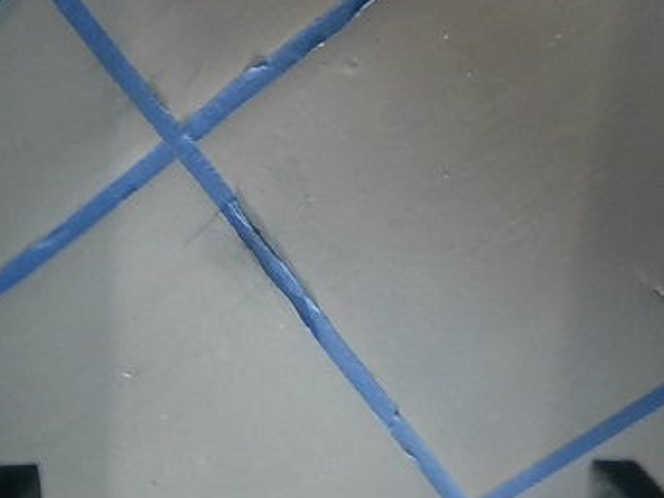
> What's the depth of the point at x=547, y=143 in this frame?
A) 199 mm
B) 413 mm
B) 413 mm
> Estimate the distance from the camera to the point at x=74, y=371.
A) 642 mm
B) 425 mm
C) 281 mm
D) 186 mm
B) 425 mm
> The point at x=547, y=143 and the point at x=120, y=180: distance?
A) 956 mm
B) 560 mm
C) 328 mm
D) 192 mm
D) 192 mm
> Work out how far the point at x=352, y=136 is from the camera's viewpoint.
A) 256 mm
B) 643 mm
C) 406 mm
C) 406 mm
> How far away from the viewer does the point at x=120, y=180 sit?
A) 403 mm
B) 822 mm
A) 403 mm
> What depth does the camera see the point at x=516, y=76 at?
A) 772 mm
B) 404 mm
B) 404 mm
